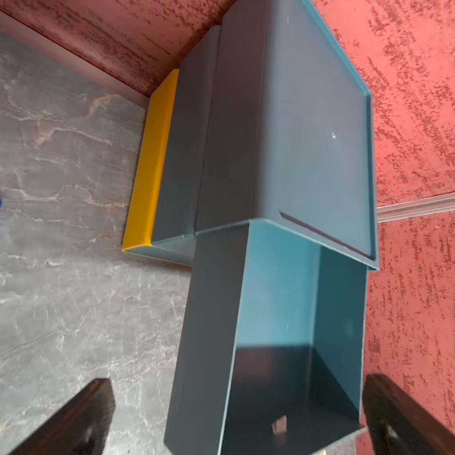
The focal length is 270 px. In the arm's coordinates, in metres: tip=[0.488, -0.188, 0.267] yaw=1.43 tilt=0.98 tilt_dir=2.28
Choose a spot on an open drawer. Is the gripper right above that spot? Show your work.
Open drawer: at (272, 331)
Spot straight below the gripper: (62, 330)
Gap right in the image ≈ 0.149 m
Gap up in the image ≈ -0.001 m
Image right, in the arm's axes = (cos(yaw), sin(yaw)) = (cos(1.43), sin(1.43)) = (0.140, 0.990)
Image up, in the arm's axes = (-sin(yaw), cos(yaw)) = (-0.990, 0.140)
Move = gap right × image right + gap up × image up = 0.149 × (0.140, 0.990) + (-0.001) × (-0.990, 0.140) = (0.022, 0.147) m
New position = tip + move = (0.488, -0.188) + (0.022, 0.147) = (0.510, -0.041) m
Distance to move = √(0.022² + 0.147²) = 0.149 m
Lined up (within 0.02 m)? 0.149 ≥ 0.02, so no
